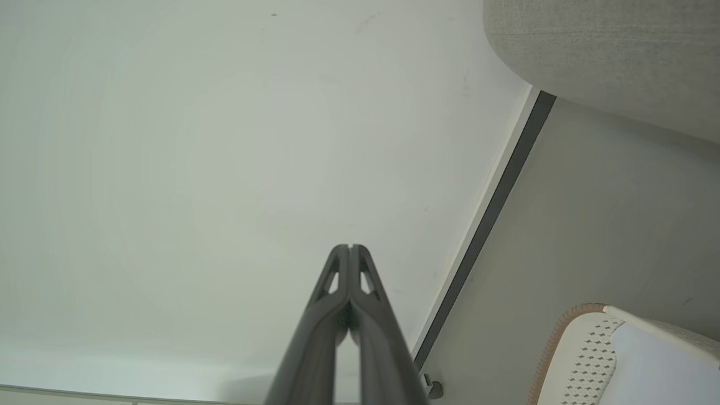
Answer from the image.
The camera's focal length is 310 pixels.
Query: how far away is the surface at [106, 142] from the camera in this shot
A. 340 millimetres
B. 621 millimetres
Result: B
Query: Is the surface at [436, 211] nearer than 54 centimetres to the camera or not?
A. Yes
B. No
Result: B
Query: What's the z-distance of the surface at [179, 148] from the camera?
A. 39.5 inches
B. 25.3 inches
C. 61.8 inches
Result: B
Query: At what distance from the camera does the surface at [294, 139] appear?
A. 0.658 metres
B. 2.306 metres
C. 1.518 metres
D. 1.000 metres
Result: A
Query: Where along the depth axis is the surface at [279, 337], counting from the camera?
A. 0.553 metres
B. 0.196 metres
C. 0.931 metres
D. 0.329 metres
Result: C
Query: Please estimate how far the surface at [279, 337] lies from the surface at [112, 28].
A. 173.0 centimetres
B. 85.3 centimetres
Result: B
